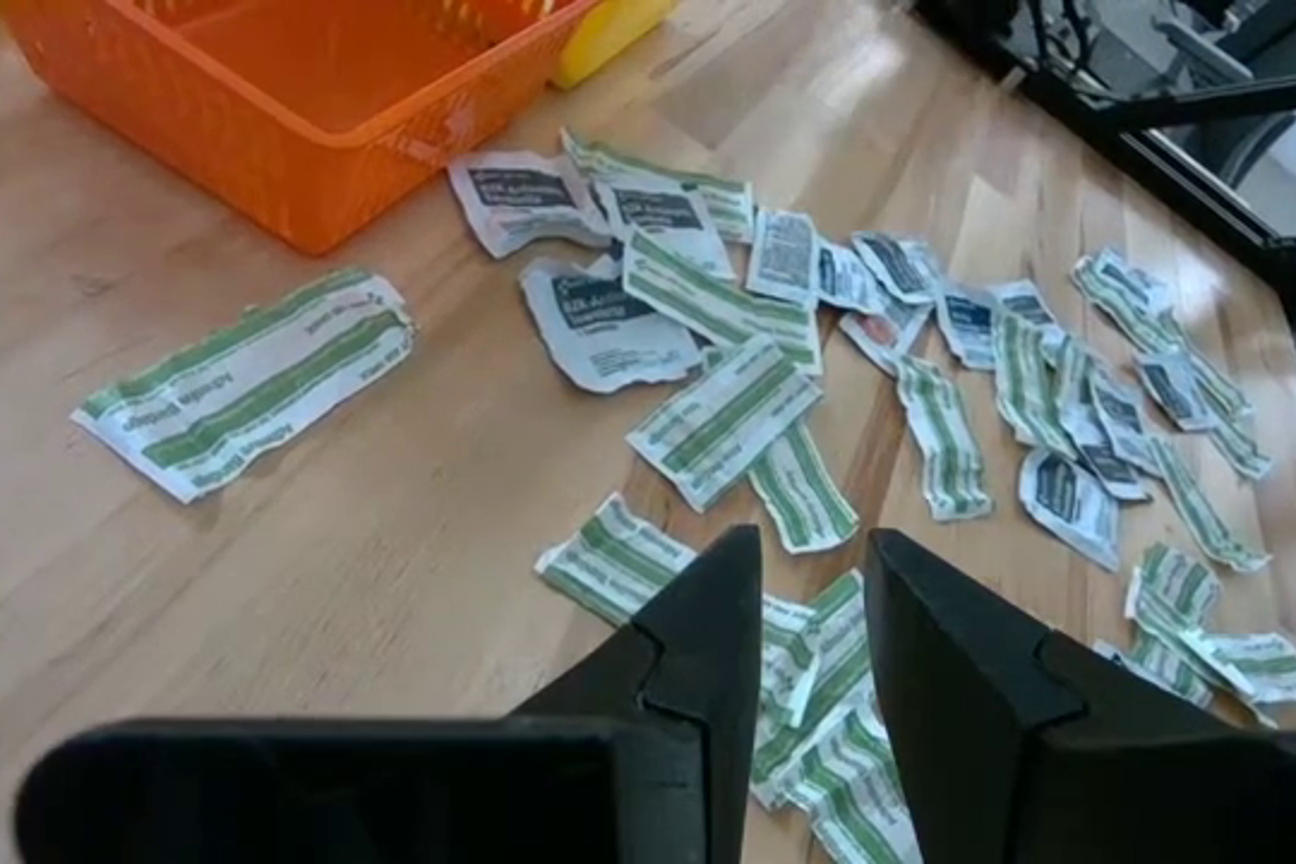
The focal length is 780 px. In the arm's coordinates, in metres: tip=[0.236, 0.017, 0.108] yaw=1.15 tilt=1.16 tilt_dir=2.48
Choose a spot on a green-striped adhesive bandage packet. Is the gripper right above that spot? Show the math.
Green-striped adhesive bandage packet: pixel (190, 418)
Spot straight below the gripper: (555, 804)
Gap right in the image ≈ -0.109 m
Gap up in the image ≈ 0.074 m
Image right, in the arm's axes = (cos(yaw), sin(yaw)) = (cos(1.15), sin(1.15)) = (0.408, 0.913)
Image up, in the arm's axes = (-sin(yaw), cos(yaw)) = (-0.913, 0.408)
Move = gap right × image right + gap up × image up = -0.109 × (0.408, 0.913) + 0.074 × (-0.913, 0.408) = (-0.112, -0.069) m
Goal = tip + move = (0.236, 0.017) + (-0.112, -0.069) = (0.124, -0.052) m
Distance to move = √((-0.112)² + (-0.069)²) = 0.132 m
Lined up (within 0.02 m)? 0.132 ≥ 0.02, so no
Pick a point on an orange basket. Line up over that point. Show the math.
Orange basket: pixel (313, 133)
Spot straight below the gripper: (555, 804)
Gap right in the image ≈ -0.103 m
Gap up in the image ≈ 0.119 m
Image right, in the arm's axes = (cos(yaw), sin(yaw)) = (cos(1.15), sin(1.15)) = (0.408, 0.913)
Image up, in the arm's axes = (-sin(yaw), cos(yaw)) = (-0.913, 0.408)
Move = gap right × image right + gap up × image up = -0.103 × (0.408, 0.913) + 0.119 × (-0.913, 0.408) = (-0.151, -0.045) m
Goal = tip + move = (0.236, 0.017) + (-0.151, -0.045) = (0.085, -0.028) m
Distance to move = √((-0.151)² + (-0.045)²) = 0.158 m
Lined up to begin with (within 0.02 m)? 0.158 ≥ 0.02, so no
